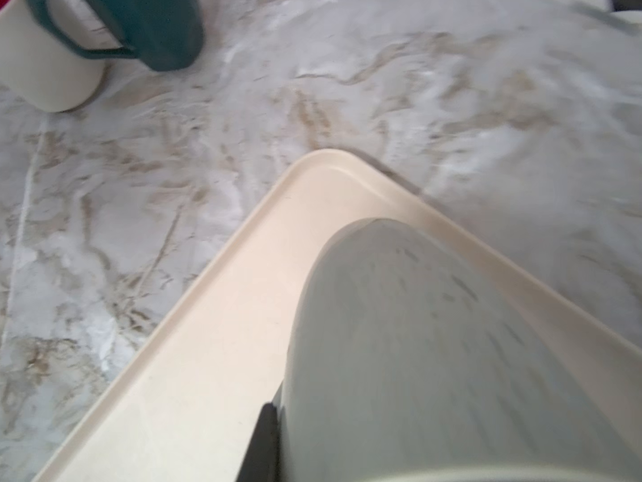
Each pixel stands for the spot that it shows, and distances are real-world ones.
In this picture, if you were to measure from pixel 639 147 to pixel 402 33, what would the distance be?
17.7 centimetres

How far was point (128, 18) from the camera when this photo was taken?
0.201 meters

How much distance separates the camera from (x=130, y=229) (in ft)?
0.738

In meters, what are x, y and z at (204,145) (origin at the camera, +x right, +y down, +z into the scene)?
(-0.097, -0.074, 0.241)

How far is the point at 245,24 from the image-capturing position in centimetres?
27.2

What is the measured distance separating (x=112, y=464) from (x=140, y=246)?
0.138 metres

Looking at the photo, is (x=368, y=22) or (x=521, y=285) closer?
(x=521, y=285)

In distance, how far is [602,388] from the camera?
180 millimetres

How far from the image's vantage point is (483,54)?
24.7cm

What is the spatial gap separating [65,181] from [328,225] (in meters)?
0.232

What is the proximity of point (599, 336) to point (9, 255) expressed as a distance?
0.421 m

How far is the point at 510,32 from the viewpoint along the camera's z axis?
25.0 centimetres

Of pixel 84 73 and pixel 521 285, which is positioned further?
pixel 84 73

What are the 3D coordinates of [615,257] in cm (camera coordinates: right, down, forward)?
(17.6, 1.0, 20.2)

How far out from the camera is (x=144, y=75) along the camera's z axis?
0.265m

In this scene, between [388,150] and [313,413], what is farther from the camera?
[388,150]

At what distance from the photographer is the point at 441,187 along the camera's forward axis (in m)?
0.219

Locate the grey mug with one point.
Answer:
[446,352]
